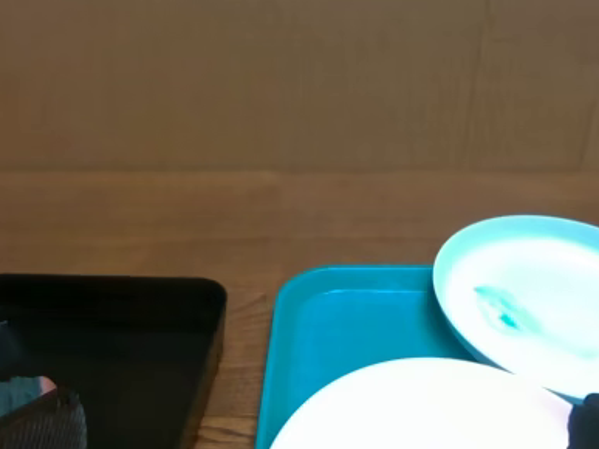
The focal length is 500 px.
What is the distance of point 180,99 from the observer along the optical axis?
59.7 centimetres

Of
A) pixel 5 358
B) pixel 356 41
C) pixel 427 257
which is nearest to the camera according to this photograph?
pixel 5 358

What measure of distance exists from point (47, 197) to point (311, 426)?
0.432m

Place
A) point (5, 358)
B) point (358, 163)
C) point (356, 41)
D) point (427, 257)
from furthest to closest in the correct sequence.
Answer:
1. point (358, 163)
2. point (356, 41)
3. point (427, 257)
4. point (5, 358)

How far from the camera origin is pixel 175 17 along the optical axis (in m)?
0.555

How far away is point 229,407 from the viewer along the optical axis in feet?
0.994

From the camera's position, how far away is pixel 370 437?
0.274 m

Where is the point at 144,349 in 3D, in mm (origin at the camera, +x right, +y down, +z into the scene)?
(-105, 85, 346)

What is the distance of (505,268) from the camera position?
1.281 feet

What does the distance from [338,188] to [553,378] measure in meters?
0.320

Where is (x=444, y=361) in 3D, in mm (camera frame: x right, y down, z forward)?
(88, 82, 295)

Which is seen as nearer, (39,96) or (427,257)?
(427,257)

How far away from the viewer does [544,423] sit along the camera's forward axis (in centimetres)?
26.8

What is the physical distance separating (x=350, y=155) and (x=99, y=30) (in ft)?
1.025

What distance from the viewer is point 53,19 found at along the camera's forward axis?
563 millimetres

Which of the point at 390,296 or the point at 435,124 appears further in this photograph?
the point at 435,124

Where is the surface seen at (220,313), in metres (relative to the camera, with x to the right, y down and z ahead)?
(-0.054, 0.061, 0.349)

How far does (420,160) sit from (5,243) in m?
0.452

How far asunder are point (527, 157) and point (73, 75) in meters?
0.544

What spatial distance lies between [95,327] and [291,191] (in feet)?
0.871

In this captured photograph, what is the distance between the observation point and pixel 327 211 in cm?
52.1

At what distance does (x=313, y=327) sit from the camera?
1.181 feet

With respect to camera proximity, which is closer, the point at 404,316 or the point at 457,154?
the point at 404,316
